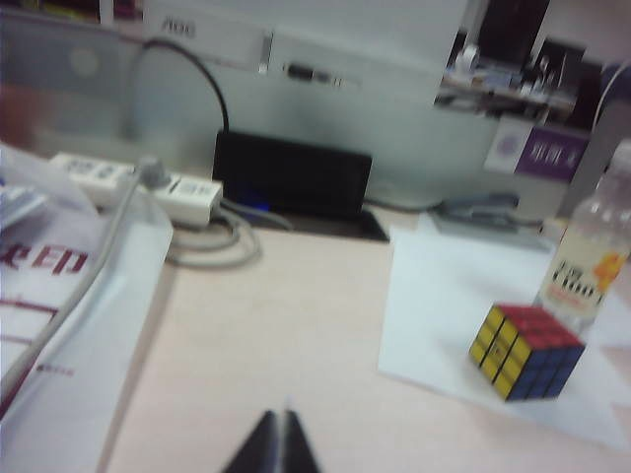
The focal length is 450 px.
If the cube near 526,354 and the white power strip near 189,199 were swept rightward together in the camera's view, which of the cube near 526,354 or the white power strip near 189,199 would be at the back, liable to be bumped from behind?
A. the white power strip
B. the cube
A. the white power strip
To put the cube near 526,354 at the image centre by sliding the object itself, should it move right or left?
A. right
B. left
B. left
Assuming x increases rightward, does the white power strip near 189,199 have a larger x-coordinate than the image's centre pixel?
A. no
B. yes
A. no
